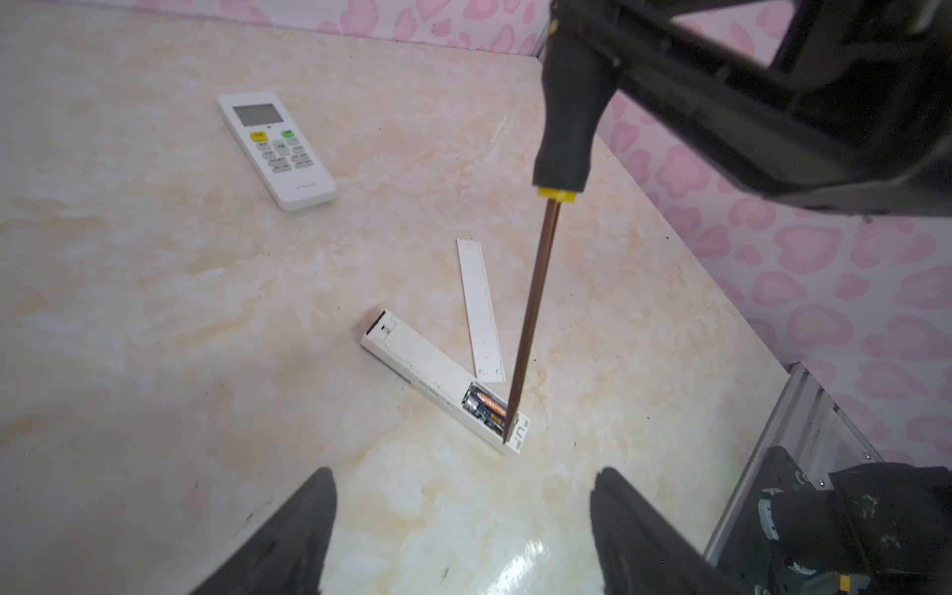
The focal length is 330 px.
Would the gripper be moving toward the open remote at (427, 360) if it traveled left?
yes
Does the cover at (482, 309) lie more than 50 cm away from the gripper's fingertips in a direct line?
no
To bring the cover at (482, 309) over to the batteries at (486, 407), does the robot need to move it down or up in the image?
down
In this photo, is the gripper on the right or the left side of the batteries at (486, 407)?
left
